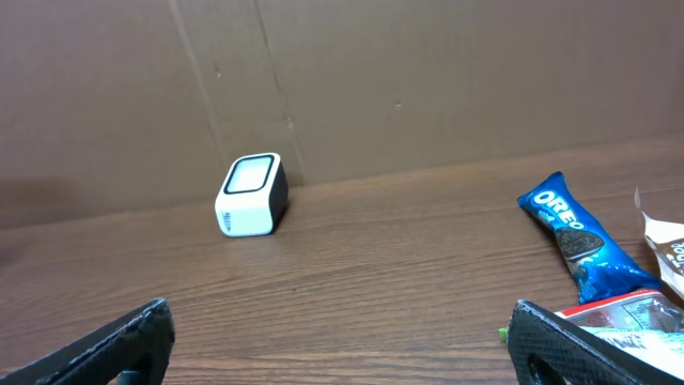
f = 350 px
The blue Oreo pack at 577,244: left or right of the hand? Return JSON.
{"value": "right"}
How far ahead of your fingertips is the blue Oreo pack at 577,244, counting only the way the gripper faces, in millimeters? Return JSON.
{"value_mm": 200}
